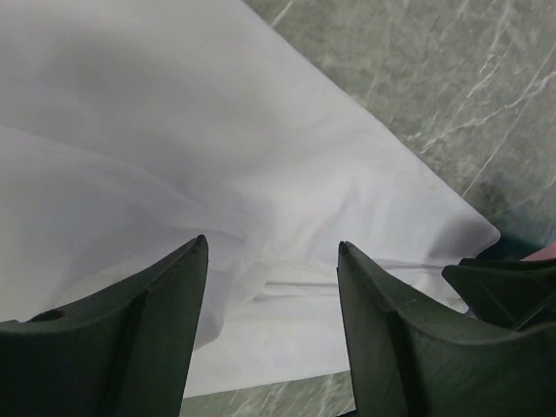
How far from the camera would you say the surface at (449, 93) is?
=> About 31.0 centimetres
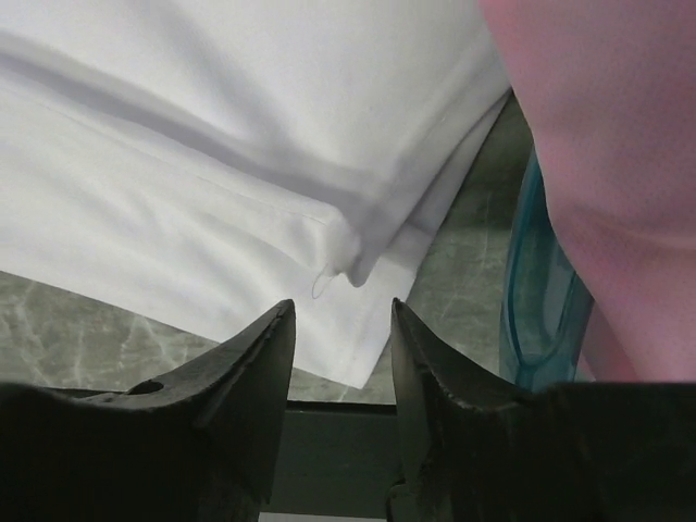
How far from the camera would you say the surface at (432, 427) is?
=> About 6.7 centimetres
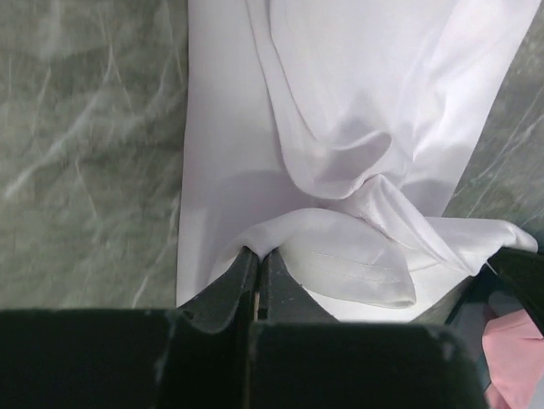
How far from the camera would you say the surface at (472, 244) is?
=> About 20.2 centimetres
